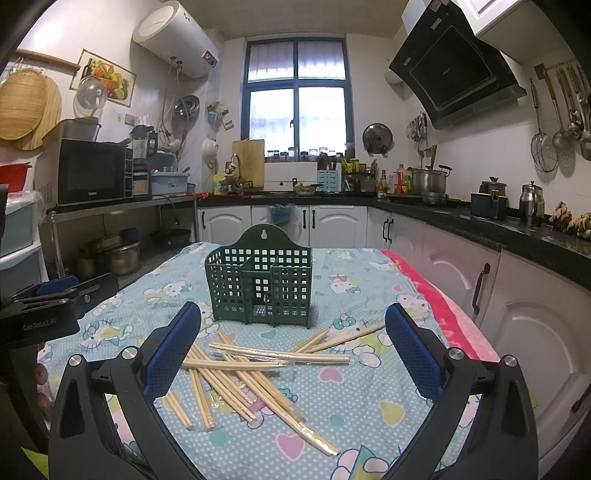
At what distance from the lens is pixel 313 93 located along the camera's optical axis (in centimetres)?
199.6

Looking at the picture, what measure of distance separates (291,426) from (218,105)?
2.335m

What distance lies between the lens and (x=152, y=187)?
3.763ft

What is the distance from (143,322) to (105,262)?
32.78 inches

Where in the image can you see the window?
(296,92)

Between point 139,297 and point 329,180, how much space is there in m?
1.862

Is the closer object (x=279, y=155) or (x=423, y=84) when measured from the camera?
(x=423, y=84)

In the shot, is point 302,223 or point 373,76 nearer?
point 302,223

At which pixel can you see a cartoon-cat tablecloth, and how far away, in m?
(369, 406), 0.191 m

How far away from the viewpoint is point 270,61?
1.959m

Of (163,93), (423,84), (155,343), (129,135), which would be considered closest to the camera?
(155,343)

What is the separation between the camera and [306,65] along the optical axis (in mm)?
1938

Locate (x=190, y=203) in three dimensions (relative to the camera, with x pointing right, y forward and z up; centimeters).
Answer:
(-77.5, 157.4, 29.3)

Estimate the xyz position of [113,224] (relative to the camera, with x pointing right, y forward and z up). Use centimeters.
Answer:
(-116.2, 112.2, 11.7)

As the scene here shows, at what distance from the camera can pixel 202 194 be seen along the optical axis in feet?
5.211

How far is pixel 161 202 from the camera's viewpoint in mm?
1149

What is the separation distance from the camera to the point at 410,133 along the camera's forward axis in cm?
171.9

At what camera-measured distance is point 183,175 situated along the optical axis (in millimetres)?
1423

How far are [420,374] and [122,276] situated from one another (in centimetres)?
121.2
